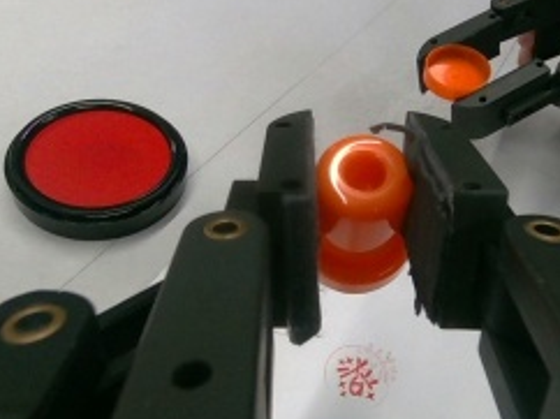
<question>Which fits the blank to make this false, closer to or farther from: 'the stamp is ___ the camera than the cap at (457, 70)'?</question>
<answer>farther from</answer>
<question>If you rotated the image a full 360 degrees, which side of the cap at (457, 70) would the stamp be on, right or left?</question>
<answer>left</answer>
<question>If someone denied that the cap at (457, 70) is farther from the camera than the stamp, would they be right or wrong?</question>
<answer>wrong</answer>
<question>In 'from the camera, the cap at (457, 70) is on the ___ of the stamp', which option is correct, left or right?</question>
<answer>right</answer>
